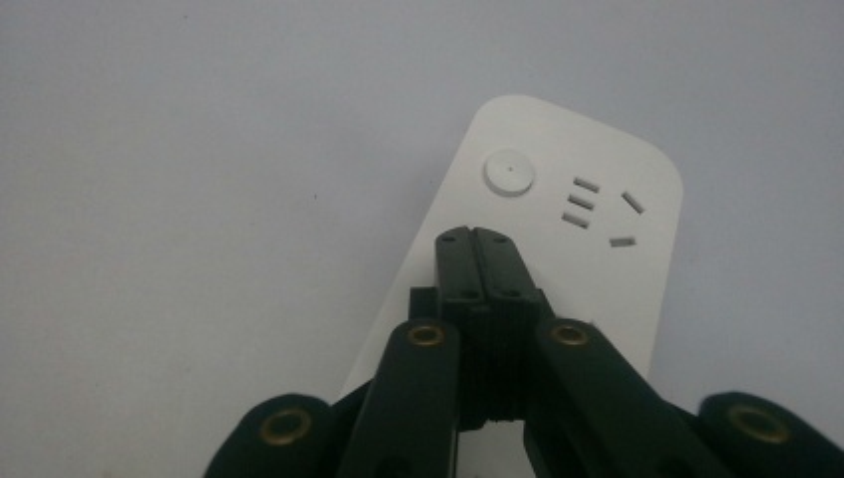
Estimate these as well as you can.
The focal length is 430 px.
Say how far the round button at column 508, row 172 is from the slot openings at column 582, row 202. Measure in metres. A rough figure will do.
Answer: 0.02
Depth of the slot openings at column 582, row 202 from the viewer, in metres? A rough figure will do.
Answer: 0.12
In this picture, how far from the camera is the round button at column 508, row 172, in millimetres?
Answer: 124
